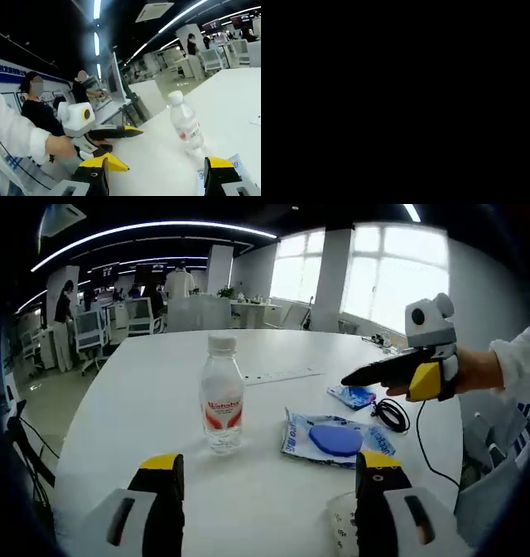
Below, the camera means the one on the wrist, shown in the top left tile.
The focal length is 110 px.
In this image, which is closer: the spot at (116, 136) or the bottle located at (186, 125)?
the bottle located at (186, 125)
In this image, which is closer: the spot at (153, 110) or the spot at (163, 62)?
the spot at (153, 110)
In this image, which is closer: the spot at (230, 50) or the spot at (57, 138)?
the spot at (57, 138)
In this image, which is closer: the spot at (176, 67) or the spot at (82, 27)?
the spot at (82, 27)
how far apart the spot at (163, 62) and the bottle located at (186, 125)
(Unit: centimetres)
521 cm
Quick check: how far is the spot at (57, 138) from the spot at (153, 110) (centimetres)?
189 cm
